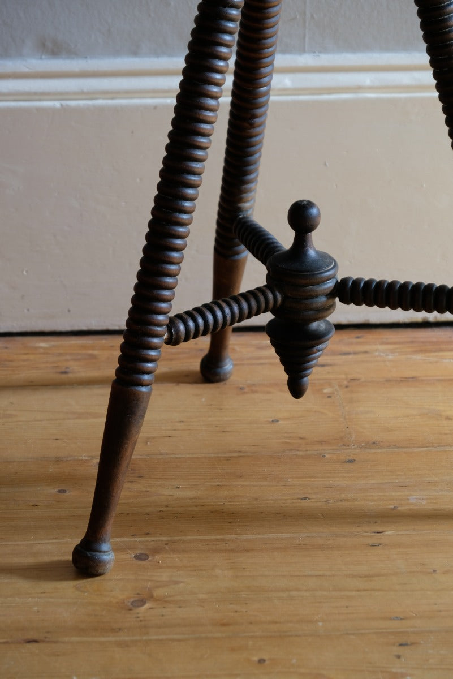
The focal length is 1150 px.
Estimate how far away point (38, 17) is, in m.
1.269
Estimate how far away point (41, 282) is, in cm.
137.1
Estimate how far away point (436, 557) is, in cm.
96.5
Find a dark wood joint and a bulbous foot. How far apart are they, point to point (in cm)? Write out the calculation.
Dark wood joint: at (301, 298), depth ~ 103.0 cm
Bulbous foot: at (93, 557), depth ~ 93.8 cm
Gap in the image plane ~ 27.8 cm
Depth gap = 103.0 - 93.8 = 9.2 cm
Straight-line distance = sqrt(gap in the image plane**2 + depth gap**2) = sqrt(27.8**2 + 9.2**2) = 29.3 cm
